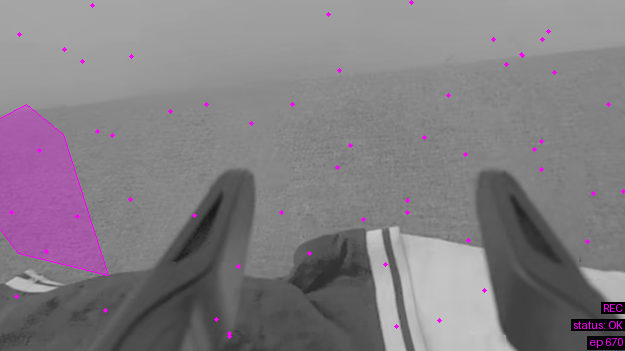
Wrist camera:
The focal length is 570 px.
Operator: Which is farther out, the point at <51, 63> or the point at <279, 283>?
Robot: the point at <51, 63>
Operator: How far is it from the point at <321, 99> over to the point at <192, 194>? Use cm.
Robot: about 13 centimetres
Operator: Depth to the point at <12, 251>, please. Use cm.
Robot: about 35 centimetres
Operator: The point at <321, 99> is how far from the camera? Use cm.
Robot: about 43 centimetres
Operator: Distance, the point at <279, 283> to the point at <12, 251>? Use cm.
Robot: about 20 centimetres
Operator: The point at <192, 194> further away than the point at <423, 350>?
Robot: yes
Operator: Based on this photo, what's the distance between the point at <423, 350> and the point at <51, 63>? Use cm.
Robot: about 64 centimetres
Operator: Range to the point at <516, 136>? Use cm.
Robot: about 33 centimetres
